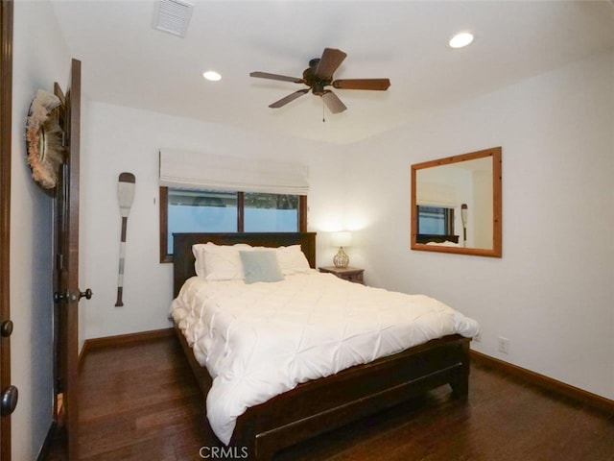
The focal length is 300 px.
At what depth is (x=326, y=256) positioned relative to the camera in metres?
4.46

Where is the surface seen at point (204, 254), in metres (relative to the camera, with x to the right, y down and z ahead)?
(-1.07, 0.25, 3.17)

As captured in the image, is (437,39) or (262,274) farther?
(262,274)

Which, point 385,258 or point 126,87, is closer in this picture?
point 126,87

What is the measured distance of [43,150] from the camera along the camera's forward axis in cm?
146

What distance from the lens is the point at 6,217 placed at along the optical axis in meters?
0.89

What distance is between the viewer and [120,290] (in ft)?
10.2

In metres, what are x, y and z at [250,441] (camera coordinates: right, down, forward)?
(-0.28, 1.03, 1.48)

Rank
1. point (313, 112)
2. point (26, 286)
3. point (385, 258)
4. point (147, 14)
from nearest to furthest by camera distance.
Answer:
point (26, 286), point (147, 14), point (313, 112), point (385, 258)

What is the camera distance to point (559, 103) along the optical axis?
92.9 inches

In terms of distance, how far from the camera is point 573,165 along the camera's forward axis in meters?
2.28

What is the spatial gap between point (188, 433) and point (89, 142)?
2819 mm

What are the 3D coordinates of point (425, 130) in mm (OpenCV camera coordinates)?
(1337, -1131, 3410)

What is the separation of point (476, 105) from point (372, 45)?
56.7 inches

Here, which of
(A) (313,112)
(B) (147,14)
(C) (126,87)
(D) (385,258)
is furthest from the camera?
(D) (385,258)

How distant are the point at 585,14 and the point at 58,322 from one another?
360 cm

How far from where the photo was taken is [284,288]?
107 inches

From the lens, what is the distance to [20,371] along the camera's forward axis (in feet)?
4.31

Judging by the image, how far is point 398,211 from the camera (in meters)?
3.74

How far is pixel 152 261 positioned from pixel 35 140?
215cm

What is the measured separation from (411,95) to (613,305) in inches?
89.5

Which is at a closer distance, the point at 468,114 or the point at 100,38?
the point at 100,38

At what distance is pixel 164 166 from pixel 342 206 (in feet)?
8.16
